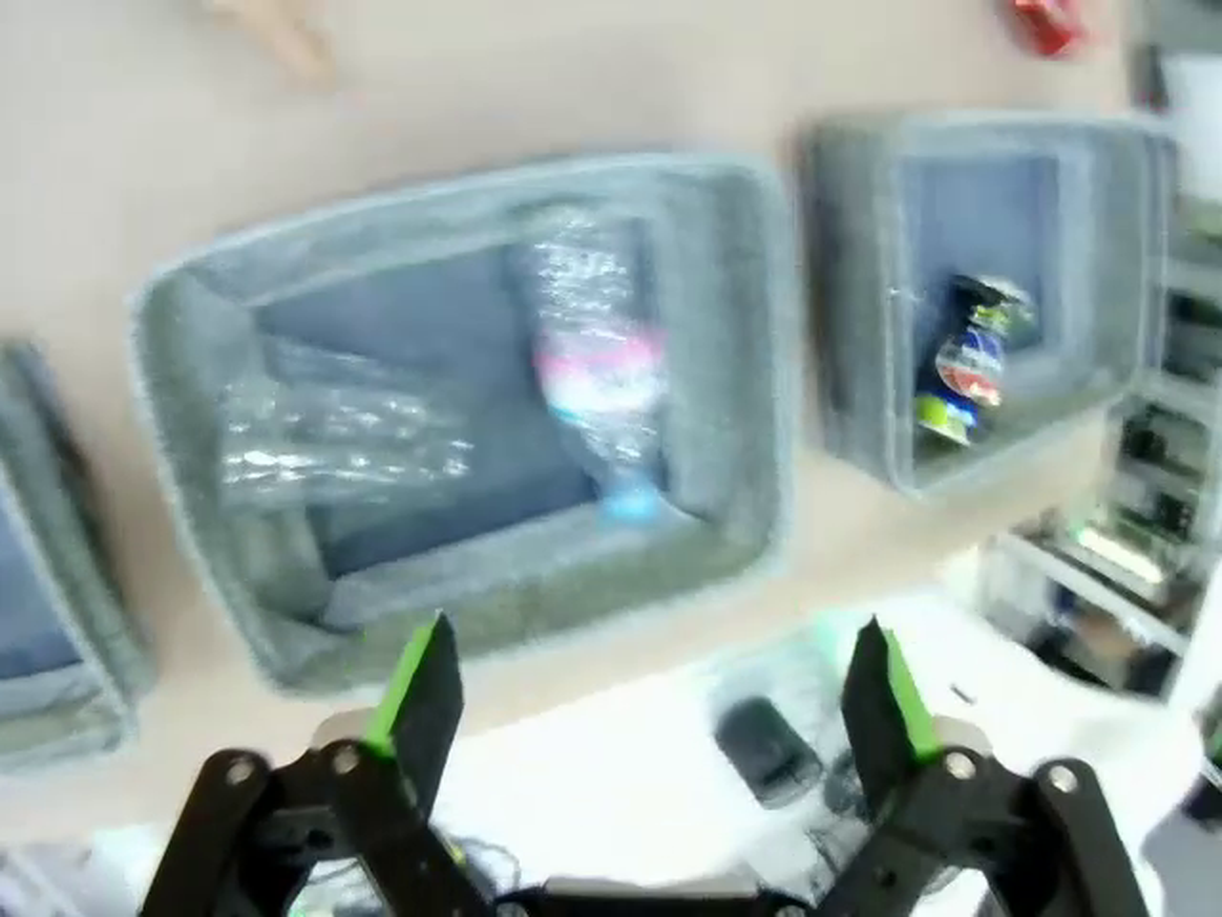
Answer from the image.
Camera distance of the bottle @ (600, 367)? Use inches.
12.7 inches
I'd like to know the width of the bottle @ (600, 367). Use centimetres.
6.3 centimetres
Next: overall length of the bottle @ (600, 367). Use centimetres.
16.8 centimetres
